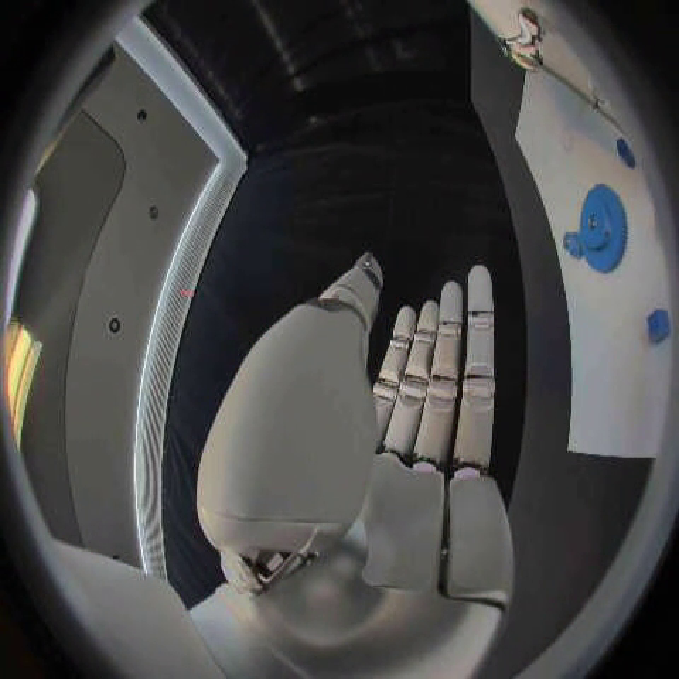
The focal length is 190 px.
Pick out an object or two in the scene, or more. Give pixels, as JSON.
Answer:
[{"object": "board", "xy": [594, 384]}, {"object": "gear", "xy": [600, 228]}]

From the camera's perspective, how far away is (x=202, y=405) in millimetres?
752

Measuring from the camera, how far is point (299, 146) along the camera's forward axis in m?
1.078

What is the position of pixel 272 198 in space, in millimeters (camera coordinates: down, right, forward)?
(-673, -423, 984)

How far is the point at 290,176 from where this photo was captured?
0.988 m

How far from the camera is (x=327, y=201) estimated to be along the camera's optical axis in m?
0.803

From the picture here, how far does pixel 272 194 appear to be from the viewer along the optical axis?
997 mm

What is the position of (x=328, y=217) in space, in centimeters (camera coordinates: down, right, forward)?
(-42.7, -6.2, 77.1)

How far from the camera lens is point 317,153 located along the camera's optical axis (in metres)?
0.960

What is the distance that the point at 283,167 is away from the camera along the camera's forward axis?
41.48 inches

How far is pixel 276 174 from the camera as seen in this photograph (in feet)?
3.467
